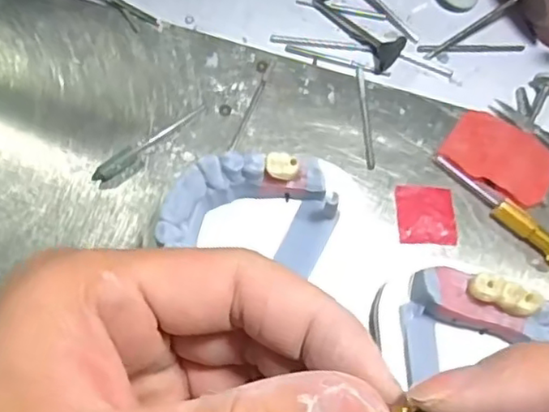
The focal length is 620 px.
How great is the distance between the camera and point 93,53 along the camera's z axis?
254 millimetres

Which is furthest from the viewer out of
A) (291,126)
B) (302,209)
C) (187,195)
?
(291,126)

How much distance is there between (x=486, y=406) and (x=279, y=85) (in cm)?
17.0

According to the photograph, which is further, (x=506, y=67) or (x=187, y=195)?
(x=506, y=67)

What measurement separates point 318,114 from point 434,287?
86mm

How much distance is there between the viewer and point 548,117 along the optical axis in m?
0.264

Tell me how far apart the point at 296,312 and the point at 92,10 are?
18.0 cm

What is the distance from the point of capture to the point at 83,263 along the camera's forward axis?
0.456ft

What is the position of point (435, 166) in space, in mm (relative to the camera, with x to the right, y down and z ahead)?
(62, -15, 253)

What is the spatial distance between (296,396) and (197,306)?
3.1 centimetres

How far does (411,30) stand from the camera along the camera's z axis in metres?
0.272

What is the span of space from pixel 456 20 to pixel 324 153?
83 mm

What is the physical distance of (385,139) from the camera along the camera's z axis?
0.254 m

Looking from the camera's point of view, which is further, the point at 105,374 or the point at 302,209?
the point at 302,209

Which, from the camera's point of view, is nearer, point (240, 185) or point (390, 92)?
point (240, 185)

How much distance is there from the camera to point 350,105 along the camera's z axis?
10.13 inches

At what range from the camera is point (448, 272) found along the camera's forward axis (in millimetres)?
214

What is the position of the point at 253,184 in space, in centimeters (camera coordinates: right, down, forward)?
(-0.8, -0.7, 21.4)

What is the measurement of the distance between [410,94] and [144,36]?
0.111 metres

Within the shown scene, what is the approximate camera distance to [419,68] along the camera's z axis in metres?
0.267

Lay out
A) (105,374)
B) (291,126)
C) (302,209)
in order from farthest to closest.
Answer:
1. (291,126)
2. (302,209)
3. (105,374)

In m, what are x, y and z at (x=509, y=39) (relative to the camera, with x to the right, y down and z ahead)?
(0.096, -0.068, 0.274)

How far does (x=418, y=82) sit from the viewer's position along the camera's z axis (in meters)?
0.265
